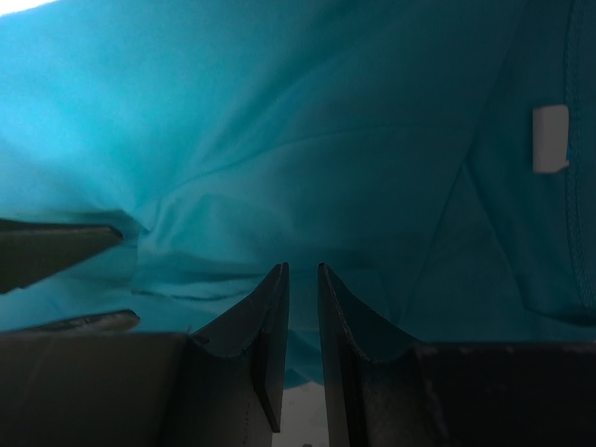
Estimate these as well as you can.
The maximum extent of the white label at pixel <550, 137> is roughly 2.6 centimeters.
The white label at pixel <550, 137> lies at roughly 14.2 centimeters from the camera.
